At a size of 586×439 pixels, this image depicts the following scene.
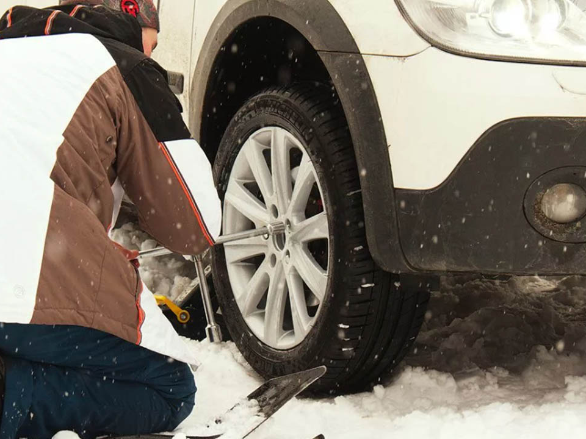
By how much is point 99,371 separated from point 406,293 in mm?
860

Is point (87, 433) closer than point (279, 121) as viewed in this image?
Yes

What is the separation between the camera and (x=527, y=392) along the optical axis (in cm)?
258

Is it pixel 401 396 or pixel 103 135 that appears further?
pixel 401 396

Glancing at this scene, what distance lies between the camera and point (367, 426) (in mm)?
2421

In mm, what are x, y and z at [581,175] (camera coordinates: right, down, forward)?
(656, -101, 2087)

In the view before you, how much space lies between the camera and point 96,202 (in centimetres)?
215

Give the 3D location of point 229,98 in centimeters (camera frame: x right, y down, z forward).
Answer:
(-22, -42, 316)

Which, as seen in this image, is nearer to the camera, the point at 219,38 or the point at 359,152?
the point at 359,152

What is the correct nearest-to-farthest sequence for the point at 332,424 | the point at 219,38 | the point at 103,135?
the point at 103,135
the point at 332,424
the point at 219,38

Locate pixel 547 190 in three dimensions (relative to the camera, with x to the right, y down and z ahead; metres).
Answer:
(0.59, -0.07, 2.11)

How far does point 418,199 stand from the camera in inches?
86.4

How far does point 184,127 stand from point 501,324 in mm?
1436

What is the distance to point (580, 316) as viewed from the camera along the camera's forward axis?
3.32 metres

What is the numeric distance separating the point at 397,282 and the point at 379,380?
1.34ft

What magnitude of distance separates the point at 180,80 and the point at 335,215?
43.2 inches

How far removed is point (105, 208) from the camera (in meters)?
2.19

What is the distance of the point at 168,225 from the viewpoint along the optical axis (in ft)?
7.65

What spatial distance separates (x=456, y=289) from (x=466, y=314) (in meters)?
0.27

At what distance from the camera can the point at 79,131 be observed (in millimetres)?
1998

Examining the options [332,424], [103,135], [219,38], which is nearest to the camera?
[103,135]

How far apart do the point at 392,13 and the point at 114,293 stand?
3.06 ft

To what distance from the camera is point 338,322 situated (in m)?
2.48
